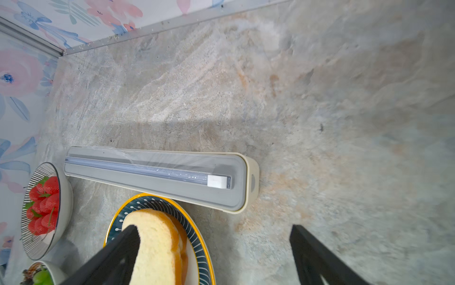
- How far to the left or right of where the gripper is pointing is the plate near (199, 274)? Answer in a sentence.
- My estimate is 23 millimeters left.
- If the hand keeps moving straight where it points, how far until the fingertips are level with the plate near (199, 274)? Tell me briefly.
- Still 43 millimeters.
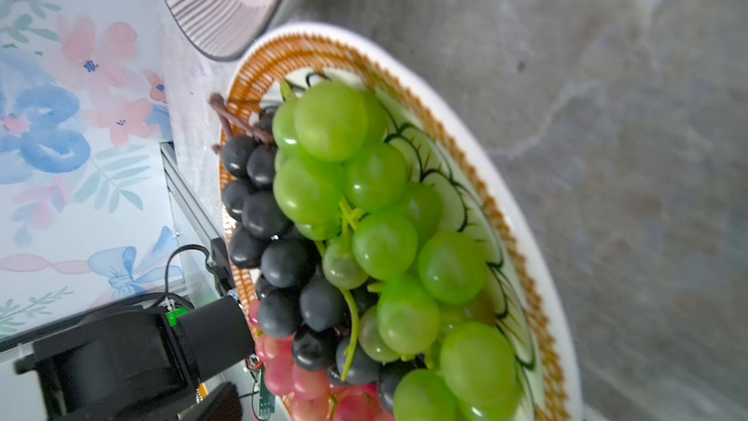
- How far to the left or right of where the gripper is pointing is the plate near (303, 54)? Answer in a sentence.
- My estimate is 28 millimeters left.
- If the hand keeps moving straight where it points, how far until the fingertips are level with the plate near (303, 54)? Tell me briefly.
- Still 48 millimeters.
